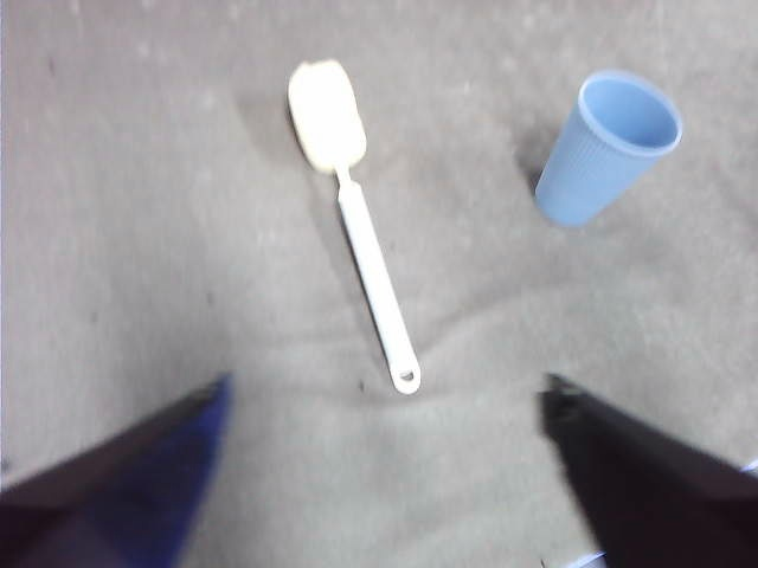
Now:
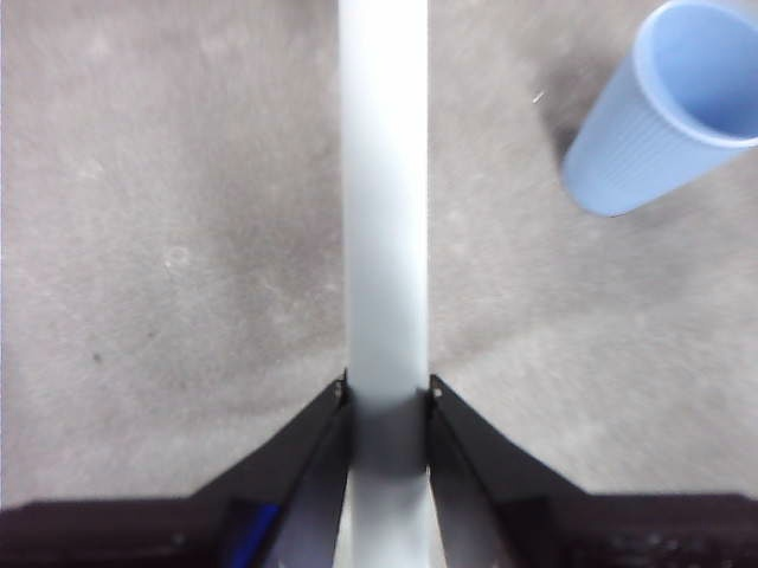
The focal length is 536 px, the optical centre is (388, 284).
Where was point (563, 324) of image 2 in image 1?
[543, 294]
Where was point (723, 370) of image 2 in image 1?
[660, 330]
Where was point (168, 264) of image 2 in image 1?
[259, 241]
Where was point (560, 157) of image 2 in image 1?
[533, 188]
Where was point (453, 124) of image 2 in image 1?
[455, 164]
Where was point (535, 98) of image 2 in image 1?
[512, 151]
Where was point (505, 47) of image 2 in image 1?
[488, 119]
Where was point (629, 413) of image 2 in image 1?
[595, 354]
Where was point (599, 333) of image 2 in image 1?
[569, 300]
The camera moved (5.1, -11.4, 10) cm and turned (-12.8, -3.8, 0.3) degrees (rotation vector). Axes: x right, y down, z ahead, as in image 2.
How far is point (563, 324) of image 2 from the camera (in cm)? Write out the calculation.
Same point in image 1: (543, 294)
Lens distortion: small
Without the rotation = (543, 294) rotated by (12.8, 3.8, -0.3) degrees = (586, 171)
Disparity in y = 171 − 324 = -153 px
Pixels from centre = 171 − 284 = -113 px
Depth = (focal length × move down − pixels from centre × move ahead) ÷ disparity = (536 × (-11.4) − (-113) × 10) ÷ (-153) = (-6110.4 − (-1130)) ÷ (-153) = -4980.4 ÷ (-153) = 32.6 cm
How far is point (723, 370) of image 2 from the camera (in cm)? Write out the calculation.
Same point in image 1: (660, 330)
Lens distortion: small
Without the rotation = (660, 330) rotated by (12.8, 3.8, -0.3) degrees = (708, 208)
Disparity in y = 208 − 370 = -162 px
Pixels from centre = 208 − 284 = -76 px
Depth = (focal length × move down − pixels from centre × move ahead) ÷ disparity = (536 × (-11.4) − (-76) × 10) ÷ (-162) = (-6110.4 − (-760)) ÷ (-162) = -5350.4 ÷ (-162) = 33.0 cm
